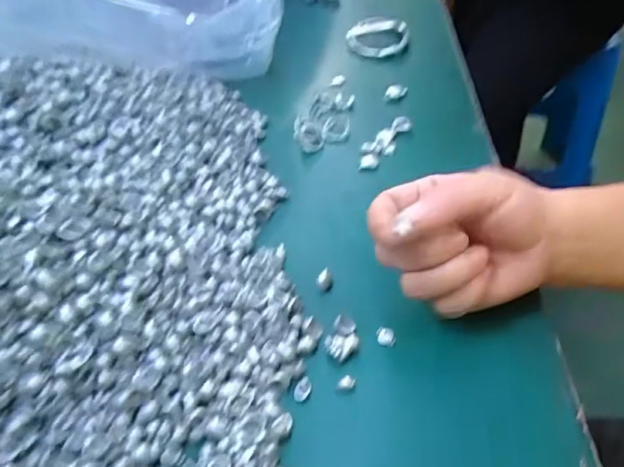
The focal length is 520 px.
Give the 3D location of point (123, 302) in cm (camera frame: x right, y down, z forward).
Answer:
(-10.1, 4.1, 30.7)

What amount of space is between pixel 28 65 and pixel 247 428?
309 millimetres

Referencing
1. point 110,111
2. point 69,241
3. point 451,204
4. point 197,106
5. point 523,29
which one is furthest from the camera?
point 523,29

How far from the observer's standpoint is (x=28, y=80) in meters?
0.413

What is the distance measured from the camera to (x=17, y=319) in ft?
0.924

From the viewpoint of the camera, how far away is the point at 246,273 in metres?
0.338

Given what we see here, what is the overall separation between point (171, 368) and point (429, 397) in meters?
0.143

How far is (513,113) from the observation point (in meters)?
1.128

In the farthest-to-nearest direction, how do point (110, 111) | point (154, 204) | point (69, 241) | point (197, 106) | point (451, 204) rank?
point (197, 106), point (110, 111), point (154, 204), point (69, 241), point (451, 204)

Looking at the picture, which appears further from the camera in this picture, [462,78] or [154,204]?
[462,78]

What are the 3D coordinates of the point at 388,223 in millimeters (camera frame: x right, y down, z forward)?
(38, -3, 248)

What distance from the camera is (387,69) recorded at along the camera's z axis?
502 millimetres

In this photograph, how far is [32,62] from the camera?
42.5cm

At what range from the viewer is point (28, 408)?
0.265 m

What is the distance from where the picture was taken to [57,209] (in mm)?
323

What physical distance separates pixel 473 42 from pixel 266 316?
83.5 centimetres

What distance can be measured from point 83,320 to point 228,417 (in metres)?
0.093

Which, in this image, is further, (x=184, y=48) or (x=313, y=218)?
(x=184, y=48)

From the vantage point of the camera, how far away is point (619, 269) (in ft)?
0.924

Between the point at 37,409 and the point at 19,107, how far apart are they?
0.212 m

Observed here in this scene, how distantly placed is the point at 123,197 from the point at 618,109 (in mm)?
1640

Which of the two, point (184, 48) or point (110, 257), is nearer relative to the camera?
point (110, 257)

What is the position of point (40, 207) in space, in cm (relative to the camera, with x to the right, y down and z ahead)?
(-14.6, -1.0, 32.3)
